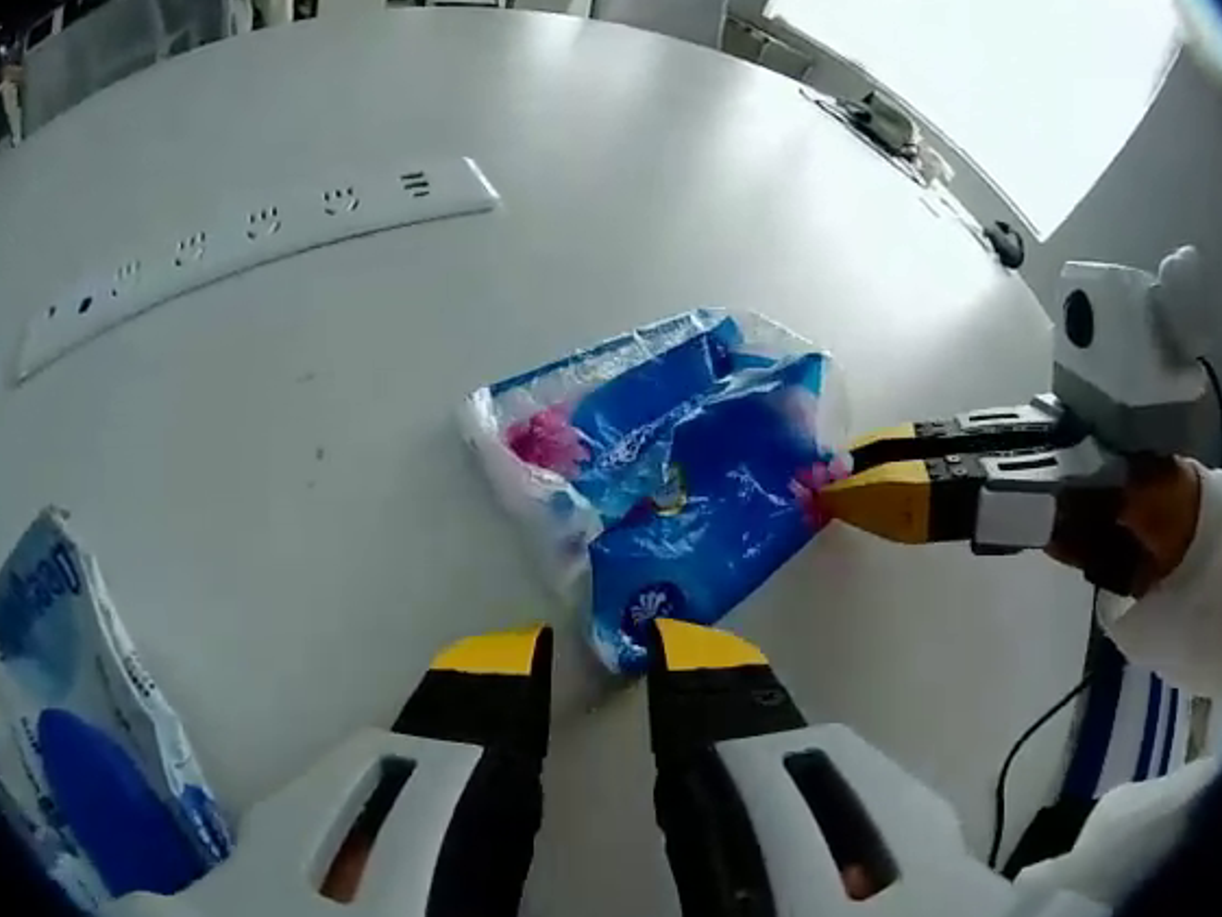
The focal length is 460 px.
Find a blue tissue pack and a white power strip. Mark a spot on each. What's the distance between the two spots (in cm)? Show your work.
Blue tissue pack: pixel (661, 458), depth ~ 14.5 cm
White power strip: pixel (284, 225), depth ~ 17.0 cm
Offset across the image ~ 20.3 cm
Depth offset = 17.0 - 14.5 = 2.5 cm
Total distance = sqrt(offset across the image**2 + depth offset**2) = sqrt(20.3**2 + 2.5**2) = 20.5 cm
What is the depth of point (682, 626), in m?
0.108
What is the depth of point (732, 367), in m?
0.186
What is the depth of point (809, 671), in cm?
14.3
